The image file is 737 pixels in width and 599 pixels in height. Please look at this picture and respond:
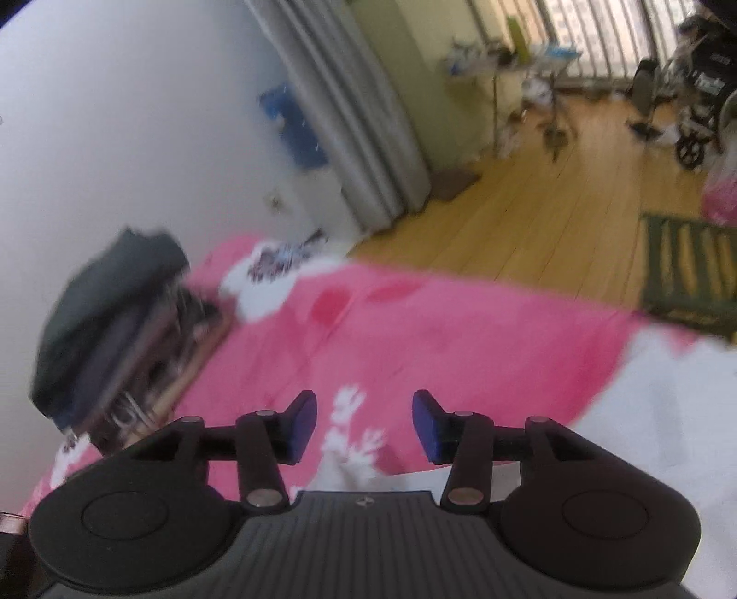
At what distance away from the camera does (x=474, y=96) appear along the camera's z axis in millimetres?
1459

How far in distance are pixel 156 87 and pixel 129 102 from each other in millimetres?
116

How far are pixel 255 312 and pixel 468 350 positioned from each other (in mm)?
219

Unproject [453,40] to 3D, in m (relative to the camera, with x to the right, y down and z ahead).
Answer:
(0.380, -1.258, 1.148)

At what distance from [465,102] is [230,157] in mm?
1162

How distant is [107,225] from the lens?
0.928 meters

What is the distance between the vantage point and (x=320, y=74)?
1.012 metres

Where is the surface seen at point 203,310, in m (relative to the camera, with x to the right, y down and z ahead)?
(-0.181, -0.008, 0.346)

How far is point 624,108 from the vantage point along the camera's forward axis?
52.80 inches

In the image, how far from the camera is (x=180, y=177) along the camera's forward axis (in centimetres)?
107.5

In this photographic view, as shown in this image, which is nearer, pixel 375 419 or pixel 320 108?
pixel 375 419

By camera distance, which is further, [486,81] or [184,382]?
[486,81]

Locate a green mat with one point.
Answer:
(691,276)

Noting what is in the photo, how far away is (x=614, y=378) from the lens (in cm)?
15.4

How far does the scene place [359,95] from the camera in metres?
1.096

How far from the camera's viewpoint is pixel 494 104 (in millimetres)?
1495

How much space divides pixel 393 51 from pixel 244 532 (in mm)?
1668

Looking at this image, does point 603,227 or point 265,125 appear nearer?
point 603,227
